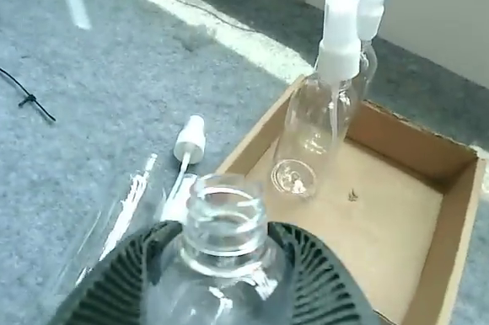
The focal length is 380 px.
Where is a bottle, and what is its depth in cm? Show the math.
Position in the image: (324, 103)
Edges: (300, 86), (356, 105)
Size in pixels = √((356 − 300)² + (105 − 86)²) = 59 px
Real size ≈ 3.5 cm
Depth = focal length × real size ÷ size in pixels = 380 × 3.5 ÷ 59 = 22.5 cm
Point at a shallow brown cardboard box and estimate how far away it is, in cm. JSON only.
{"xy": [393, 211], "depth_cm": 28.7}
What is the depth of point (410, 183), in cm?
30.7
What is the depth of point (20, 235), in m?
0.24
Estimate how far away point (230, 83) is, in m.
0.36
